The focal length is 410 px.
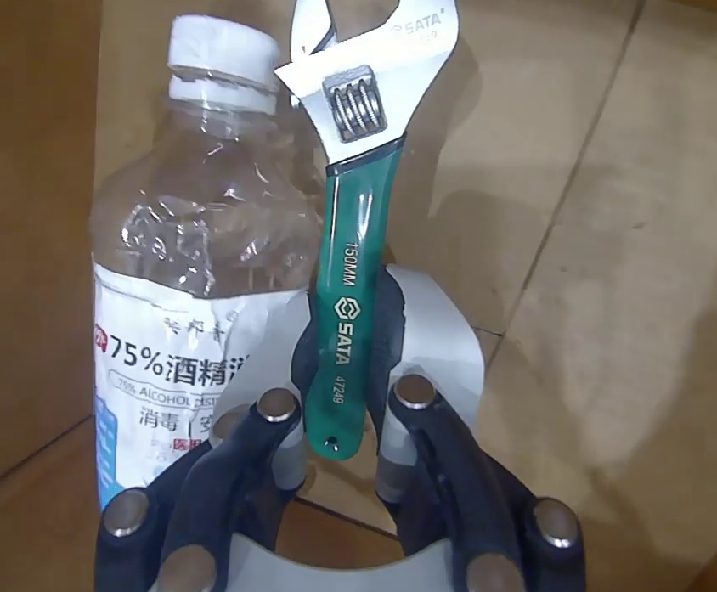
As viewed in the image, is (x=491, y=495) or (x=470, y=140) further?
(x=470, y=140)

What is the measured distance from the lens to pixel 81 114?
0.495 ft

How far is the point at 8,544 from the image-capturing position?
14.1 cm

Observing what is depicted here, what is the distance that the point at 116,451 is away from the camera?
0.120m

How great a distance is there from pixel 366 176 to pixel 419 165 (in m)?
0.037

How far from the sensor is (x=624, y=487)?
152 millimetres

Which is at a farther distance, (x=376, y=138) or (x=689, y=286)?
(x=689, y=286)

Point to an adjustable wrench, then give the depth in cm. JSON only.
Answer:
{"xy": [355, 208], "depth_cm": 10.8}

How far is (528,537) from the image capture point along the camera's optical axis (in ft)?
0.218

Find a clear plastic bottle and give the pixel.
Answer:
(198,242)

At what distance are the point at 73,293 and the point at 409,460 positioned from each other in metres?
0.167

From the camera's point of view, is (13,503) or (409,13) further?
(13,503)

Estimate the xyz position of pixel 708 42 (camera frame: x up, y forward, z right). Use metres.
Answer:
(0.070, 0.107, 0.096)

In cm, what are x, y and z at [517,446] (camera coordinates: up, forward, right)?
(-5.9, 15.8, 6.1)

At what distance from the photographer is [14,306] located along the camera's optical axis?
0.148m

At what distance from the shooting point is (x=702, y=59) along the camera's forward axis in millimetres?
109

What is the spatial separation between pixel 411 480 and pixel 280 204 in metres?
0.079

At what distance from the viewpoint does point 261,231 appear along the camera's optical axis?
113mm
